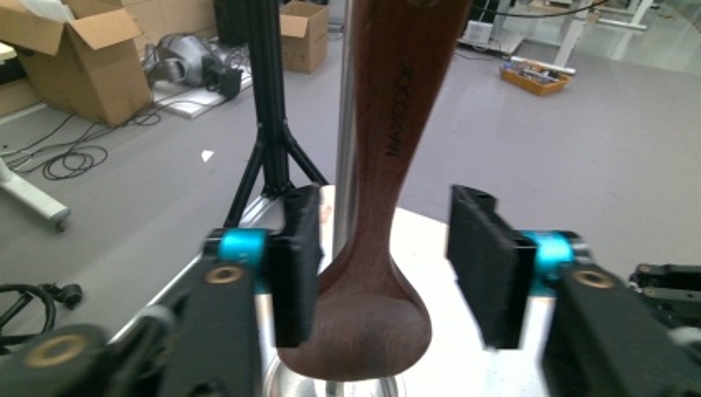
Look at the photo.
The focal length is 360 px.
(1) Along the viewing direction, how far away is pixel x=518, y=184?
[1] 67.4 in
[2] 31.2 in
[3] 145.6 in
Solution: 1
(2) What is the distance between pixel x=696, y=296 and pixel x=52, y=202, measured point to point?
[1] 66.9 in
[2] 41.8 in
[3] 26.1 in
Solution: 1
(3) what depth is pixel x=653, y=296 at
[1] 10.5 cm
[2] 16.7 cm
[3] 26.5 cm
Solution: 3
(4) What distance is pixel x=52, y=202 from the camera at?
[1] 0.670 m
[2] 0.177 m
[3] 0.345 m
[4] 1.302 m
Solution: 4
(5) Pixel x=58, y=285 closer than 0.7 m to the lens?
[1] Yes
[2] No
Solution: 2
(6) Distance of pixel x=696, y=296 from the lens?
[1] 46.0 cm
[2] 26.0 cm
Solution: 2
